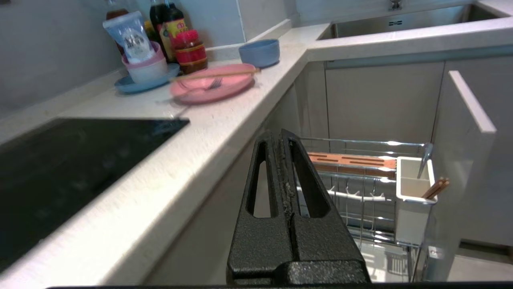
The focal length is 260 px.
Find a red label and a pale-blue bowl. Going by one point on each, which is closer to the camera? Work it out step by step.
Red label: pixel (191, 55), depth ≈ 76.7 cm
Pale-blue bowl: pixel (259, 52), depth ≈ 66.1 cm
Compare the depths: 66.1 < 76.7
Answer: pale-blue bowl
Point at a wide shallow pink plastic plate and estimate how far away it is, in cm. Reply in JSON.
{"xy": [189, 91], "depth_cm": 58.2}
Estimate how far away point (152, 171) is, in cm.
35.4
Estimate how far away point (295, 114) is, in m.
0.853
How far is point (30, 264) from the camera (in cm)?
25.6
